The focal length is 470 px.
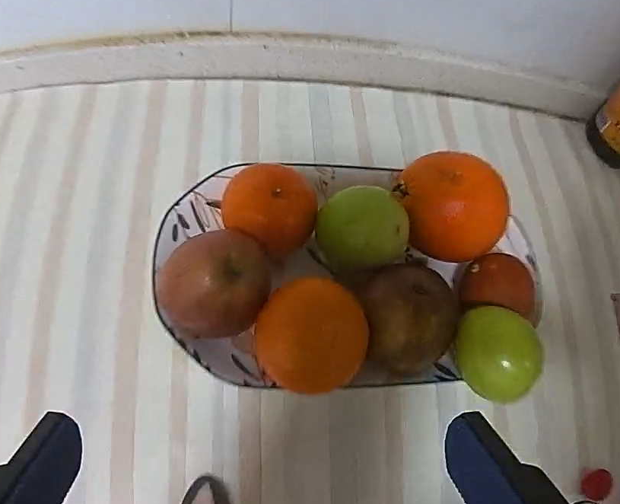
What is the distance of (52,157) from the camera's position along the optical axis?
341 mm

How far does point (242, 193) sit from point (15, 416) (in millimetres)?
216

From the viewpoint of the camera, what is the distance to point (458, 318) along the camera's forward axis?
0.912ft

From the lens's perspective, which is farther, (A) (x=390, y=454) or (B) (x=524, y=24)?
(B) (x=524, y=24)

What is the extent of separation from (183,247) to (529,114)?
0.389 m

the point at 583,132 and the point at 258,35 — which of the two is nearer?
the point at 258,35

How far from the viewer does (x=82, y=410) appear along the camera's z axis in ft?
0.876

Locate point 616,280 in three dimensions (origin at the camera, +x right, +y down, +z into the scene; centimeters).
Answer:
(29.7, 2.2, 38.0)

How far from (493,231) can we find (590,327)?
0.160 m

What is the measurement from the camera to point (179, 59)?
37.1 centimetres

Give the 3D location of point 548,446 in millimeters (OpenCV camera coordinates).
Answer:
(188, 144, 304)

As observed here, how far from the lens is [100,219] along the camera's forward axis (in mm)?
325

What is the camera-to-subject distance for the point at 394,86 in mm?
424

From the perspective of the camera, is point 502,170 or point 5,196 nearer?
point 5,196

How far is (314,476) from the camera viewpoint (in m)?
0.275

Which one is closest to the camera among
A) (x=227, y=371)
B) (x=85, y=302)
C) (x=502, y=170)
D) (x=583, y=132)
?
(x=227, y=371)

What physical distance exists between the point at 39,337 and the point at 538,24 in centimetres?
49.1

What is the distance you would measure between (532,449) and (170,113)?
0.399 m

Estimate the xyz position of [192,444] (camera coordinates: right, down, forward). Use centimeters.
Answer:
(-7.3, 12.1, 27.1)

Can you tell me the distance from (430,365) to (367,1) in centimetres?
28.5

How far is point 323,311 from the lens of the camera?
24.3 cm

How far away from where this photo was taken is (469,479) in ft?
0.327

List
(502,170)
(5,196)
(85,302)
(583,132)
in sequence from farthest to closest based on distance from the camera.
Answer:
1. (583,132)
2. (502,170)
3. (5,196)
4. (85,302)
